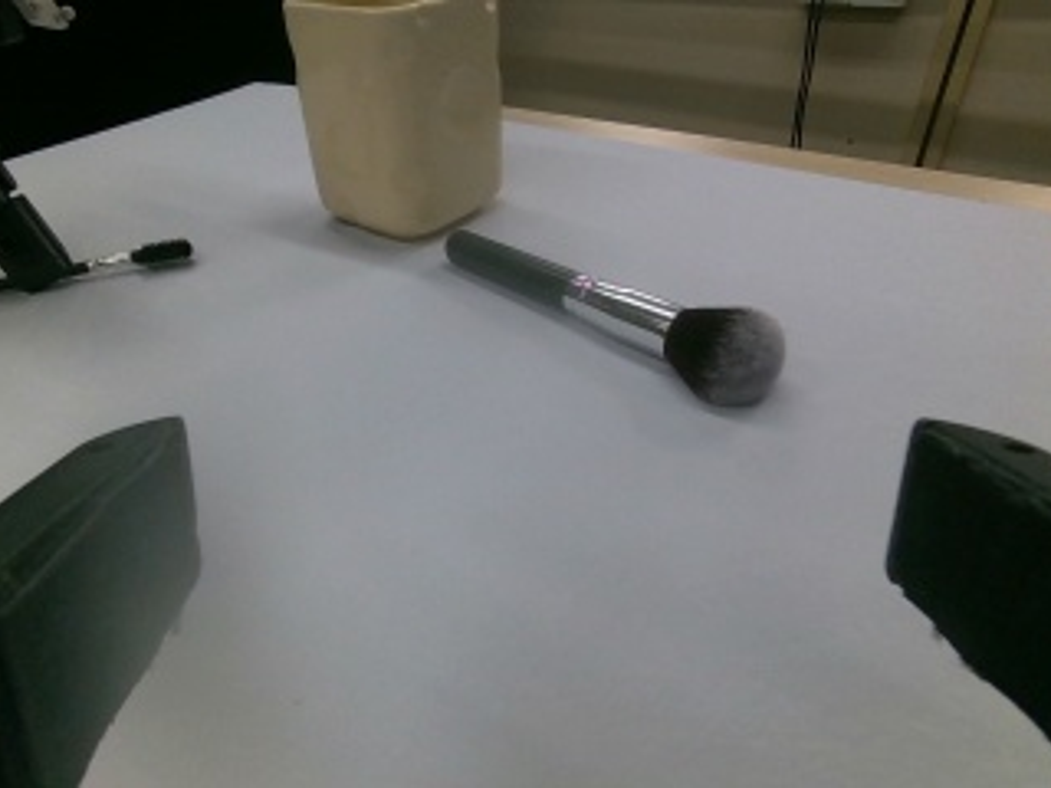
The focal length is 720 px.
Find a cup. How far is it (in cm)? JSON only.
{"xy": [395, 60], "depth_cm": 30.7}
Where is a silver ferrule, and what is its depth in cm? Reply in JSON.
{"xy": [622, 310], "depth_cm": 27.1}
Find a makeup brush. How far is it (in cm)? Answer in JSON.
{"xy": [720, 343], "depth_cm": 23.7}
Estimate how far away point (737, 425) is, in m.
0.24
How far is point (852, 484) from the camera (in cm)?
21.2
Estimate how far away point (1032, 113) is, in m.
1.18
